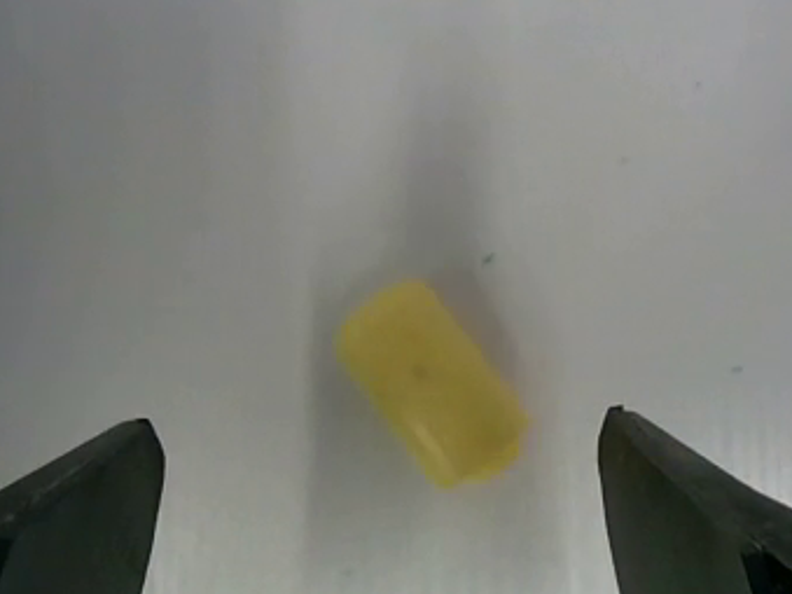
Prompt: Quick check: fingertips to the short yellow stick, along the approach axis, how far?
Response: about 28 mm

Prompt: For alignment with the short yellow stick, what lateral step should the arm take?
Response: 10 mm right

